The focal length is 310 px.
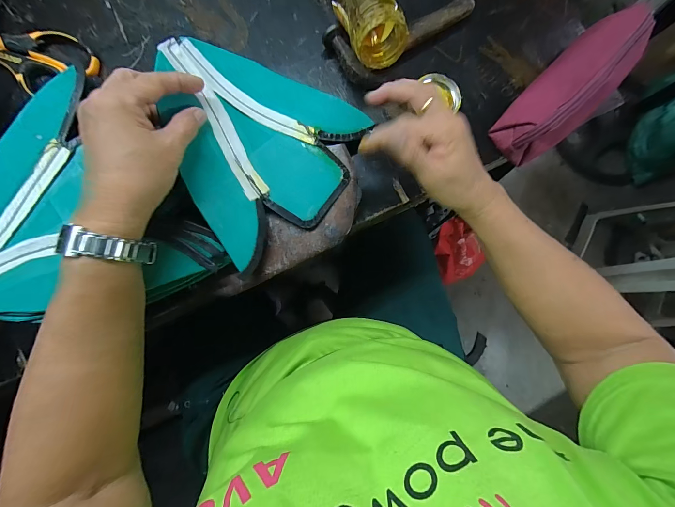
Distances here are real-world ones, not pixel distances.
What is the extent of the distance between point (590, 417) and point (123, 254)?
1.226ft

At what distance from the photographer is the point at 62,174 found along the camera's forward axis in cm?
27.3

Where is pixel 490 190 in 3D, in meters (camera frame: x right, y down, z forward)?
(0.144, -0.059, 0.293)

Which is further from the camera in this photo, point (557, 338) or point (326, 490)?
point (557, 338)

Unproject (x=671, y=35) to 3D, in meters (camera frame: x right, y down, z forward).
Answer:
(1.181, -0.769, 1.101)

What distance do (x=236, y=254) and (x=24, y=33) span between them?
34.1 cm

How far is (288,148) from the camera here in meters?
0.326

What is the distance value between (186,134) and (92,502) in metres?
0.281

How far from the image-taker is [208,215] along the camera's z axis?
28.5 centimetres

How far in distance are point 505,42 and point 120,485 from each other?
614 millimetres

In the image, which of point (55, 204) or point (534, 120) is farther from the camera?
point (534, 120)

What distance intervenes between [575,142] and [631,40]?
3.703 feet

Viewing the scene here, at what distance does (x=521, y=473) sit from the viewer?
0.573ft

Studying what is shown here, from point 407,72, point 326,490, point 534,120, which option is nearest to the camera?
point 326,490

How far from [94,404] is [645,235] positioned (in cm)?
167.6

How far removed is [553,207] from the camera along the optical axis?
3.974 feet

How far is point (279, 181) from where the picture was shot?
12.67 inches

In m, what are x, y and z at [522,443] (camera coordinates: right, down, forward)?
(0.114, 0.117, 0.192)

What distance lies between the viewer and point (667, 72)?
1158 mm

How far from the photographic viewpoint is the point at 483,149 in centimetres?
39.2

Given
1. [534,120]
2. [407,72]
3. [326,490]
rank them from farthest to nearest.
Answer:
[407,72], [534,120], [326,490]

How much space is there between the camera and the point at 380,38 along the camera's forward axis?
360mm

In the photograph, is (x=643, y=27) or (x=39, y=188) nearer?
(x=39, y=188)
